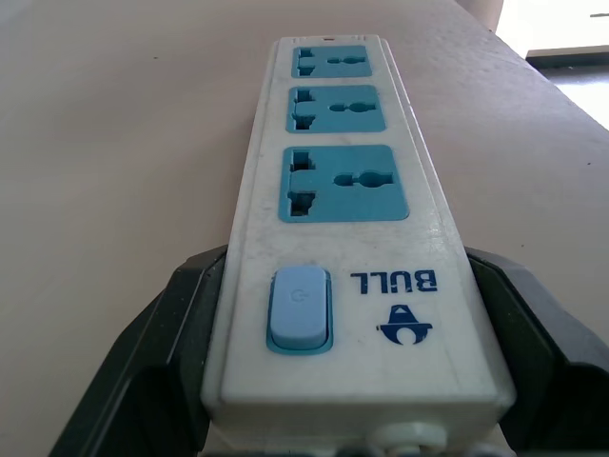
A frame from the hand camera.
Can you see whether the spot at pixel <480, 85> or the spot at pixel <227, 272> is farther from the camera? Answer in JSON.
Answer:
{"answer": "spot at pixel <480, 85>"}
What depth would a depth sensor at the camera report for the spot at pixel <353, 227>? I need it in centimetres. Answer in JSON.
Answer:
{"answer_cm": 9.1}
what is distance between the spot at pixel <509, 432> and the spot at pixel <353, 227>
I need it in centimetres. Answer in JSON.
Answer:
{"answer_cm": 5.2}
